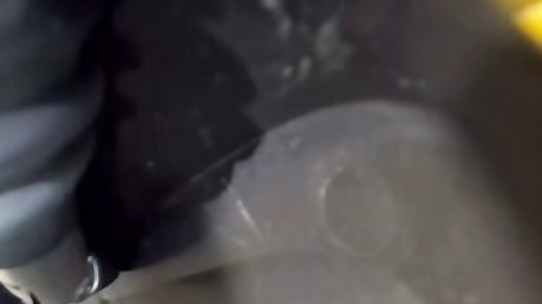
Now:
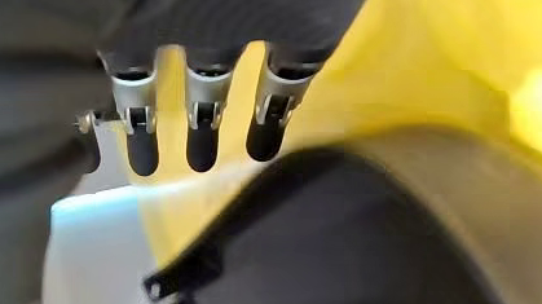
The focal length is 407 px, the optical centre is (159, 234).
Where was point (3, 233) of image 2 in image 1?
on the gripper
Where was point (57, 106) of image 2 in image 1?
on the gripper
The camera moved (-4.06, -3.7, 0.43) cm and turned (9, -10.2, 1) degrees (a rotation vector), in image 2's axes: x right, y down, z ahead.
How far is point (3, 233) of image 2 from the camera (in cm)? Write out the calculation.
Same point in image 1: it moves with the camera, so can't triangulate
Depth ≈ 6.3 cm
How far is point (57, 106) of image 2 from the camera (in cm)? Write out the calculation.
Same point in image 1: it moves with the camera, so can't triangulate
Depth ≈ 5.8 cm
